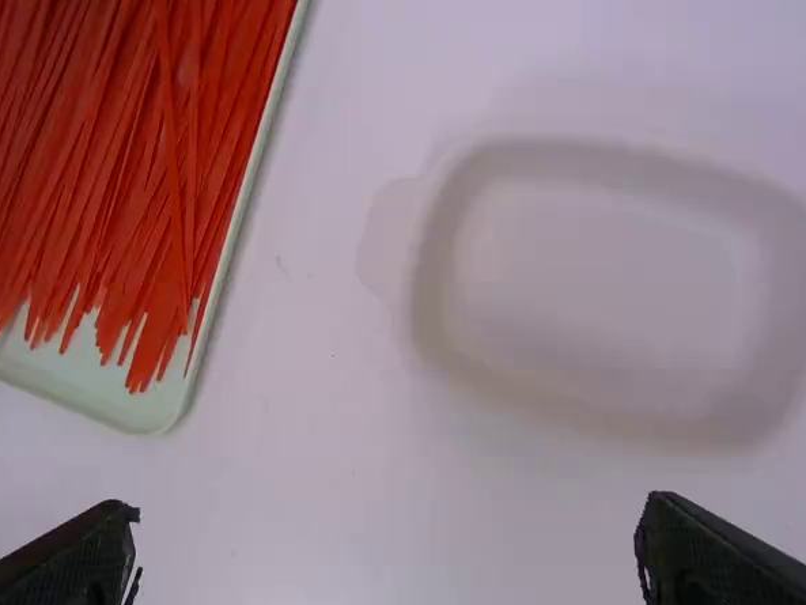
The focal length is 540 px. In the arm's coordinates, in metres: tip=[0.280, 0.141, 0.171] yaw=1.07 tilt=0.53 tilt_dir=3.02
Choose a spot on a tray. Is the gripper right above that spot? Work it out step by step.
Tray: at (152, 408)
Spot straight below the gripper: (470, 409)
Error right in the picture ≈ -0.199 m
Error up in the picture ≈ -0.001 m
Picture right, in the arm's axes = (cos(yaw), sin(yaw)) = (cos(1.07), sin(1.07)) = (0.480, 0.877)
Picture up, in the arm's axes = (-sin(yaw), cos(yaw)) = (-0.877, 0.480)
Move = error right × picture right + error up × picture up = -0.199 × (0.480, 0.877) + (-0.001) × (-0.877, 0.480) = (-0.095, -0.175) m
Goal = tip + move = (0.280, 0.141) + (-0.095, -0.175) = (0.185, -0.034) m
Distance to move = √((-0.095)² + (-0.175)²) = 0.199 m
Lined up (within 0.02 m)? 0.199 ≥ 0.02, so no
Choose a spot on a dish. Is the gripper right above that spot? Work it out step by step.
Dish: at (424, 272)
Spot straight below the gripper: (470, 409)
Error right in the picture ≈ -0.024 m
Error up in the picture ≈ 0.077 m
Picture right, in the arm's axes = (cos(yaw), sin(yaw)) = (cos(1.07), sin(1.07)) = (0.480, 0.877)
Picture up, in the arm's axes = (-sin(yaw), cos(yaw)) = (-0.877, 0.480)
Move = error right × picture right + error up × picture up = -0.024 × (0.480, 0.877) + 0.077 × (-0.877, 0.480) = (-0.079, 0.016) m
Goal = tip + move = (0.280, 0.141) + (-0.079, 0.016) = (0.201, 0.157) m
Distance to move = √((-0.079)² + 0.016²) = 0.081 m
Lined up (within 0.02 m)? 0.081 ≥ 0.02, so no
